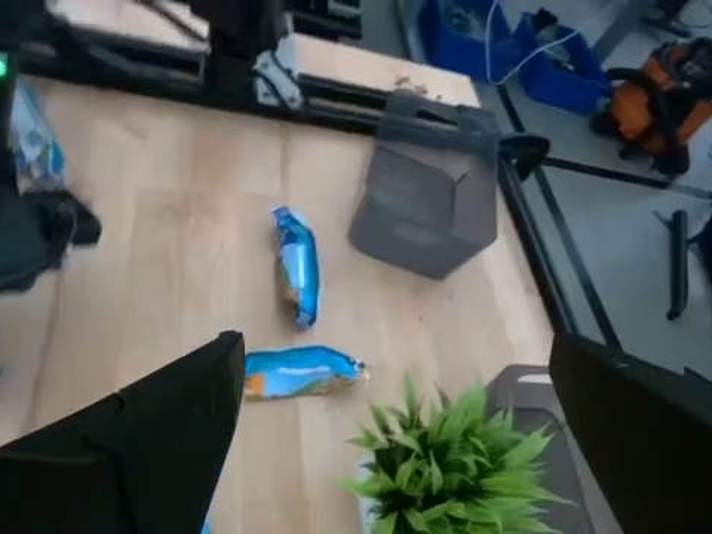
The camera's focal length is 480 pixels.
Q: depth from camera for the spot at x=8, y=407
a: 8.4 centimetres
b: 16.6 centimetres
c: 32.6 centimetres
d: 64.0 centimetres
A: c
Q: depth of the spot at x=312, y=476
a: 37.1 centimetres
b: 72.1 centimetres
A: a
Q: Depth reading at the spot at x=378, y=352?
a: 45.2 centimetres
b: 155.4 centimetres
c: 83.8 centimetres
A: a
